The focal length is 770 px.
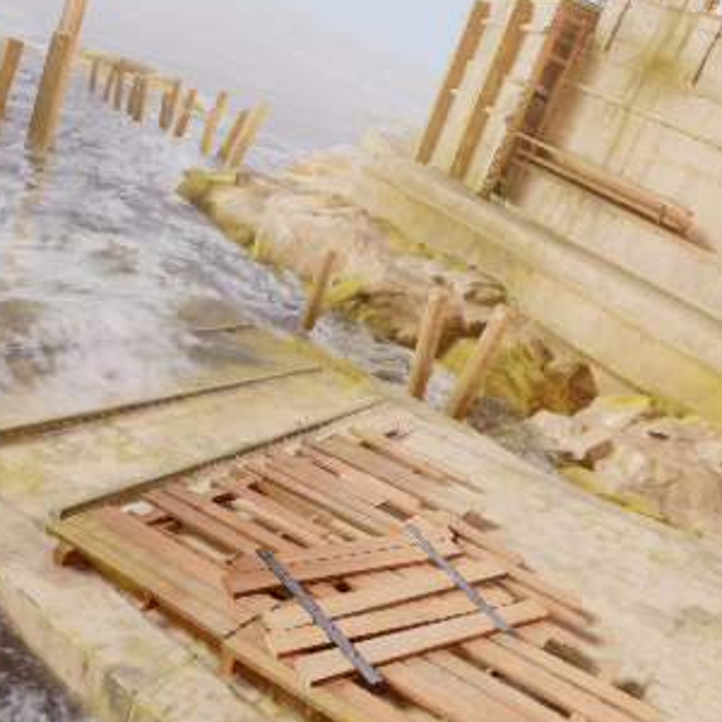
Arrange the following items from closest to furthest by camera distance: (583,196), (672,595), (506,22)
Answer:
(672,595) < (583,196) < (506,22)

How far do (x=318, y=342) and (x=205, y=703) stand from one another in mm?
10494

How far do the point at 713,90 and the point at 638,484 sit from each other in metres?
8.82

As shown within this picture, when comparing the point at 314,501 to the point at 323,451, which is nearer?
the point at 314,501

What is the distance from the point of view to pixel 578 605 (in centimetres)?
771

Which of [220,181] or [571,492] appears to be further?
[220,181]

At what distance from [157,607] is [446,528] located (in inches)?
119

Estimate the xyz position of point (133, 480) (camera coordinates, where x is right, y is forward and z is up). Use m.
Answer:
(-2.27, 8.73, -1.21)

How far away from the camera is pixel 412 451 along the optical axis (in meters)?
10.7

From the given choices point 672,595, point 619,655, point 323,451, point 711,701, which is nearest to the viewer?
point 711,701

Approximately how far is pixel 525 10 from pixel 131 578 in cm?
1654

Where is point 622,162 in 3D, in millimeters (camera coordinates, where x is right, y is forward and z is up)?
(5938, 16463, 4517)

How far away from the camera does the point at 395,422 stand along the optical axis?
1197 cm

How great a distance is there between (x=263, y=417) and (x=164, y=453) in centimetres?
176

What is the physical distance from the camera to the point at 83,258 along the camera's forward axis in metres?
14.7

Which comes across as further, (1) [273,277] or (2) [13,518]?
(1) [273,277]

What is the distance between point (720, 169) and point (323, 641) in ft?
42.9

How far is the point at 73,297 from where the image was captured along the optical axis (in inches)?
514

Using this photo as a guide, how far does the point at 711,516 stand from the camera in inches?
452

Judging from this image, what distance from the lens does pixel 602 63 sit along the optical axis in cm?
1669

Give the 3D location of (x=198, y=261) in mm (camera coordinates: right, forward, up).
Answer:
(-3540, 18609, 2350)

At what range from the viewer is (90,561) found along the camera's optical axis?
758cm

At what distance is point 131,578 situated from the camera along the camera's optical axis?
23.1 feet
